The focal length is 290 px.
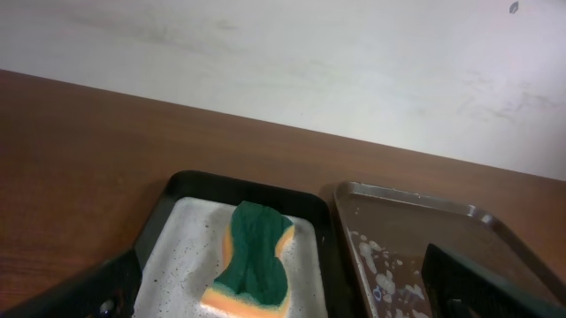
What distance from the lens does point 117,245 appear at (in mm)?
277

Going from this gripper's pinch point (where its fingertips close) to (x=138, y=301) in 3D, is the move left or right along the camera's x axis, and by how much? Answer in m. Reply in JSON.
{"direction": "left", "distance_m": 0.118}

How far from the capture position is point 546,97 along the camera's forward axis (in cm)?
66.1

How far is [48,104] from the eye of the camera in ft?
1.526

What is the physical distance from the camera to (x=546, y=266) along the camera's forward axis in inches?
15.67

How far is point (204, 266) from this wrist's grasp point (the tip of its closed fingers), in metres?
0.211

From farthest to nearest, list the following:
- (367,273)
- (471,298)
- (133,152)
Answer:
(133,152) > (367,273) > (471,298)

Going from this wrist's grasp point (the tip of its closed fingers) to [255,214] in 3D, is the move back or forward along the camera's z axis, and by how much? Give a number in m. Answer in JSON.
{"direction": "forward", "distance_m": 0.218}

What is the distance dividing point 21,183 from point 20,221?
63 mm

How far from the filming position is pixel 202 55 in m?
0.550

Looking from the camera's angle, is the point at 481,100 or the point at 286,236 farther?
the point at 481,100

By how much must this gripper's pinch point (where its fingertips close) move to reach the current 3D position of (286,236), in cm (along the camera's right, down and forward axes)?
(0.4, 5.1, 22.1)

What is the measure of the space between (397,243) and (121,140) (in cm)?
42.3

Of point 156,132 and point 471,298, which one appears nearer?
point 471,298

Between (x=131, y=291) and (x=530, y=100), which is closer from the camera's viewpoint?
(x=131, y=291)

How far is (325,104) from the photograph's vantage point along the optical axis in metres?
0.626

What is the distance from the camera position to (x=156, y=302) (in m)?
0.238

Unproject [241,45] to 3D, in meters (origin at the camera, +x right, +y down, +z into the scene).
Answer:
(-0.080, -0.218, 0.547)

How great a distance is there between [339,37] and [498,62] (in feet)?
1.168

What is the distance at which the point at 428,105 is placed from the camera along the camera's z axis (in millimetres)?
646

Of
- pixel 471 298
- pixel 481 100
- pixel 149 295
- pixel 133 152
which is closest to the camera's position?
pixel 471 298

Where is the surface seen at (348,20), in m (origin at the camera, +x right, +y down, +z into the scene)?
(0.121, -0.263, 0.540)

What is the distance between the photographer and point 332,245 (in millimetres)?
329

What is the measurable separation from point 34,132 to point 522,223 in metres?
0.811

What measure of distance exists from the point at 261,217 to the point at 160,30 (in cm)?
41.7

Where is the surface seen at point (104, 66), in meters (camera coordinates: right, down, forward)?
(-0.343, -0.179, 0.546)

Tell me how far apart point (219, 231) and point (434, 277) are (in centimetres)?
26.5
